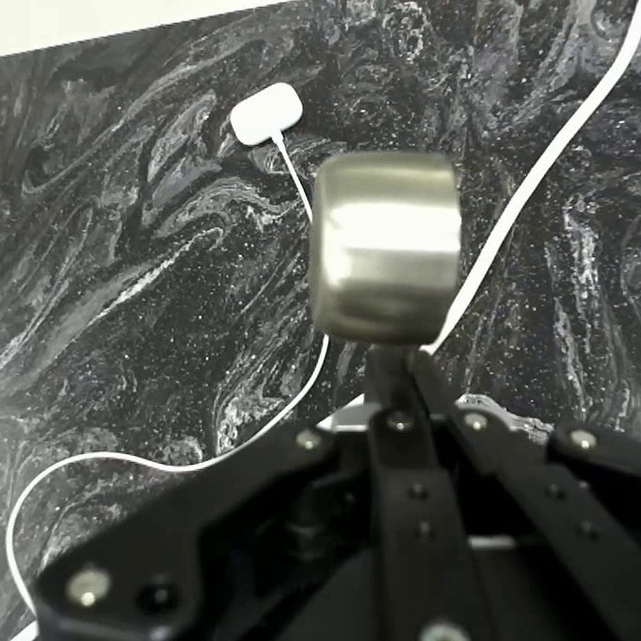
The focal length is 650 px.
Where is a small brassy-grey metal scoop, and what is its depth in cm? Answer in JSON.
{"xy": [386, 249], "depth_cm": 13.0}
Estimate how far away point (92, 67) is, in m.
0.691
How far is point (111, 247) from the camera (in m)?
0.553
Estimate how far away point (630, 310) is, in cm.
37.9
